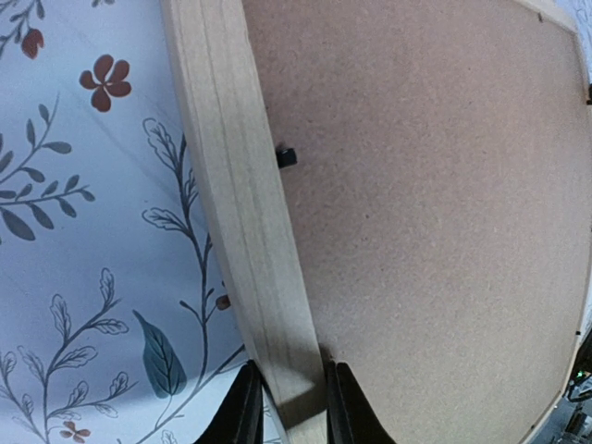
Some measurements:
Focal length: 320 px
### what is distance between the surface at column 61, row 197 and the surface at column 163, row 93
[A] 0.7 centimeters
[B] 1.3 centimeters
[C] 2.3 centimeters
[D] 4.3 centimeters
[D] 4.3 centimeters

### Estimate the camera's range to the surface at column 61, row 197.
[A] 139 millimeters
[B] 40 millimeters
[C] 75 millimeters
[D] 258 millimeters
[C] 75 millimeters

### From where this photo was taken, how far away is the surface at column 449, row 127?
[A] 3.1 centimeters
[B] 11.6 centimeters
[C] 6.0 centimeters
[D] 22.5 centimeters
[B] 11.6 centimeters

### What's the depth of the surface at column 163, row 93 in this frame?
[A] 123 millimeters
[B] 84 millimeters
[B] 84 millimeters

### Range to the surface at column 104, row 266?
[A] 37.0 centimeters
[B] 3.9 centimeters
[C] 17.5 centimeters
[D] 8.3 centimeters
[D] 8.3 centimeters

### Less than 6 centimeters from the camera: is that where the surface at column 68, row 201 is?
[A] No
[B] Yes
[A] No

